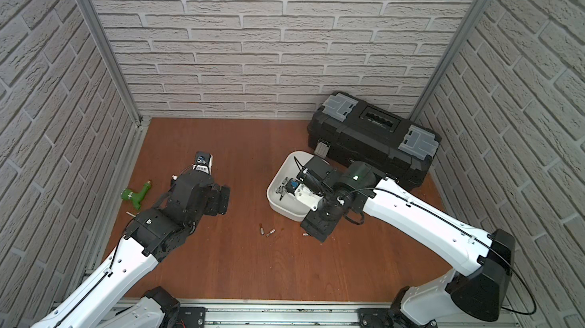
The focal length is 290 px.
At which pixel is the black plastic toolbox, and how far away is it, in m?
(407, 150), 0.901 m
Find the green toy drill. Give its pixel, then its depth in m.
(136, 197), 0.971 m
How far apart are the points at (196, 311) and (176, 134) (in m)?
0.664
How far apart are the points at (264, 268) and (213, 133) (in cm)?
57.2
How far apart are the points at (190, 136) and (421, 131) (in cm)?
84.5
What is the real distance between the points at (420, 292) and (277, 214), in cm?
44.8
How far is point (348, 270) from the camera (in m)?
0.843
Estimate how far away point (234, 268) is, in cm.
84.7
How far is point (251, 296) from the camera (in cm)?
80.2
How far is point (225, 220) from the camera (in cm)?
94.4
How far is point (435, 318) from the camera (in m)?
0.579
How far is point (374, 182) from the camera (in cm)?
51.4
